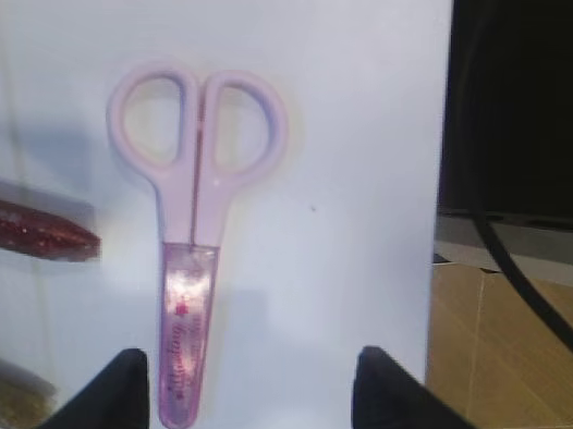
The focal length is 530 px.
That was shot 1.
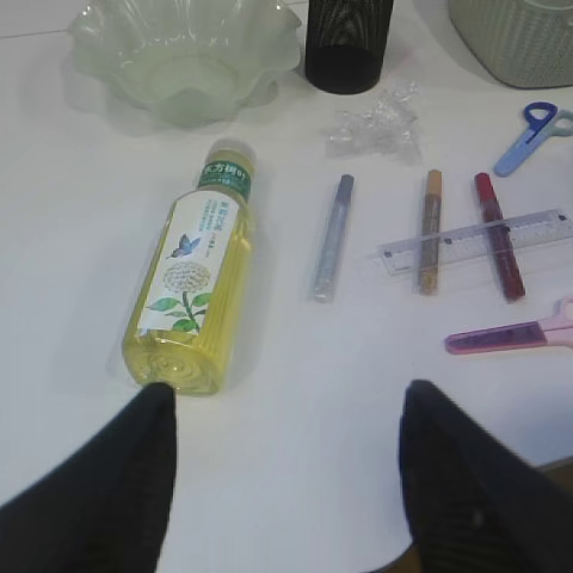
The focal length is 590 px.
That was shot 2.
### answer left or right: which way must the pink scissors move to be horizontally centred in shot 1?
right

